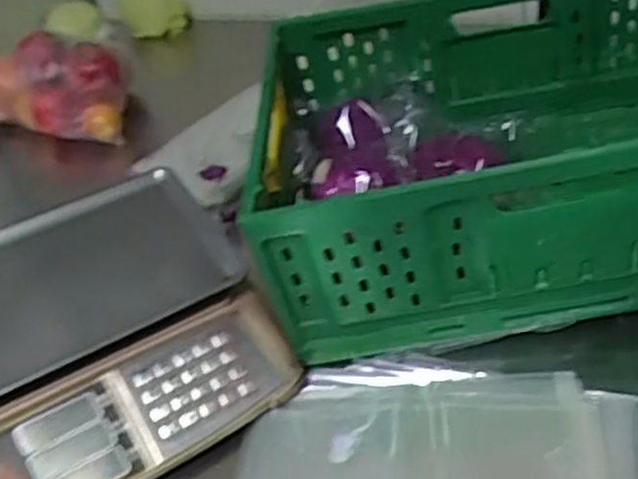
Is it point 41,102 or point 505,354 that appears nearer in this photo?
point 505,354

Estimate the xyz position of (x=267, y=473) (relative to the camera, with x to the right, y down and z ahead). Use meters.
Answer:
(-0.048, 0.226, 0.714)

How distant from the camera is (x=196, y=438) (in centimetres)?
73.6

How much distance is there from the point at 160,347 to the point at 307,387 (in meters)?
0.15

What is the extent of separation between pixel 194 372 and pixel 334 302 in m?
0.16

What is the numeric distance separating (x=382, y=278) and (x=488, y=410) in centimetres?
17.1

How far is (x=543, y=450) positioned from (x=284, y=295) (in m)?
0.30

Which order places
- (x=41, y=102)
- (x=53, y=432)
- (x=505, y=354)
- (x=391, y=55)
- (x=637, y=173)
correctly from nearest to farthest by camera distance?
(x=637, y=173) < (x=53, y=432) < (x=505, y=354) < (x=391, y=55) < (x=41, y=102)

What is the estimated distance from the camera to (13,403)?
0.73 m

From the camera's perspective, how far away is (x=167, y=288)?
0.88m

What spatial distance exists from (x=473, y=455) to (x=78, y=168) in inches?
32.79

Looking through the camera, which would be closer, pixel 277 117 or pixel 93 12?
pixel 277 117

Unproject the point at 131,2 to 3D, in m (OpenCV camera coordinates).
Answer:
(-0.339, -0.436, 1.449)

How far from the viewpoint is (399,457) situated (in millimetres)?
693

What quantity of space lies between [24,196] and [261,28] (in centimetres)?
48.9

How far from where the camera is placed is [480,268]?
0.73 metres

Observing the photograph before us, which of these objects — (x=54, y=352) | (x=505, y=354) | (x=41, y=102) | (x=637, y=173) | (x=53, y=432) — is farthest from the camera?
(x=41, y=102)

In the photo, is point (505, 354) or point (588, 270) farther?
point (505, 354)

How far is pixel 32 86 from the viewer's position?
115.2cm

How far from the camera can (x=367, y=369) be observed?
2.595 ft

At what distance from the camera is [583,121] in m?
1.06

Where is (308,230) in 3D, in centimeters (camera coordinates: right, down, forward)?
(-0.8, -0.7, 69.2)

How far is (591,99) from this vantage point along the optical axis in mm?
1050
